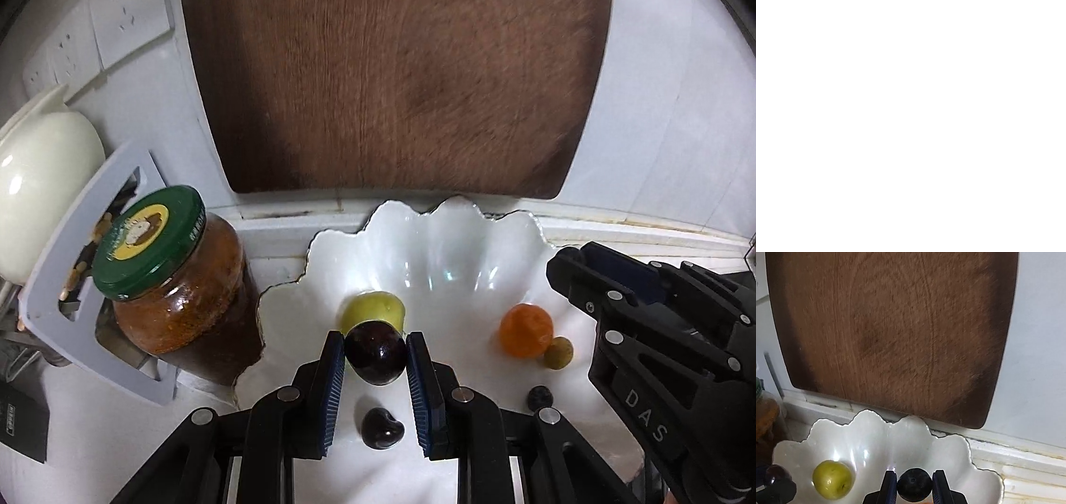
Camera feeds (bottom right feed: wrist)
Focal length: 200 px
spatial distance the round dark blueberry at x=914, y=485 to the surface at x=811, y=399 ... 0.277 m
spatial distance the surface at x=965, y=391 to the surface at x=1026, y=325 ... 0.083 m
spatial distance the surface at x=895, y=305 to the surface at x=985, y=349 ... 0.079 m
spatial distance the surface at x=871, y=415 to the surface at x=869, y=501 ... 0.166 m
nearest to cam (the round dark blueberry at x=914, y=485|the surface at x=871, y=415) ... the round dark blueberry at x=914, y=485
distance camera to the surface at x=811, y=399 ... 0.316 m
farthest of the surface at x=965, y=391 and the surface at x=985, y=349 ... the surface at x=965, y=391
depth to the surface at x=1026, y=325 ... 0.153 m
